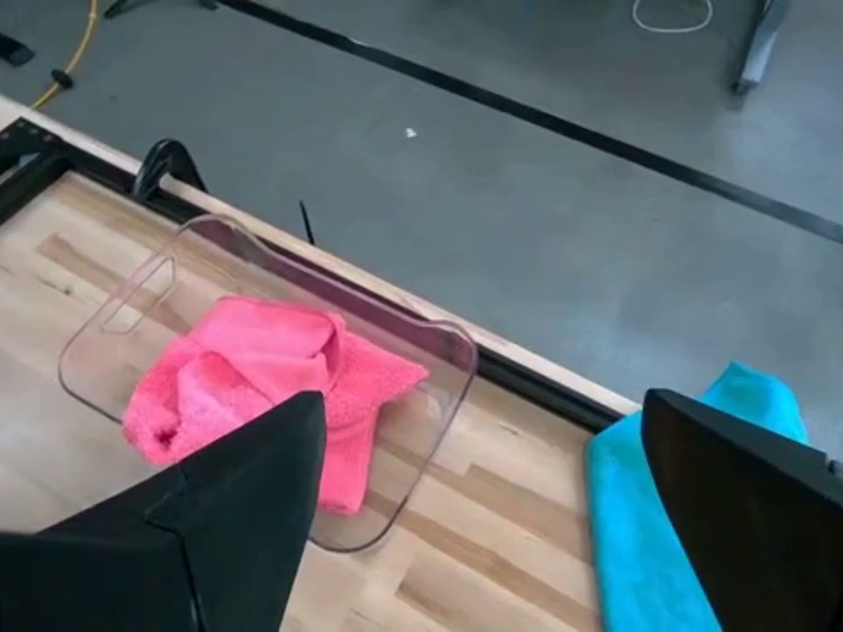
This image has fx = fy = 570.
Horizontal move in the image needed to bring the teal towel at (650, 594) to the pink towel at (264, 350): left.
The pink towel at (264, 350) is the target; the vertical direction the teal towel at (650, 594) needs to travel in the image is up.
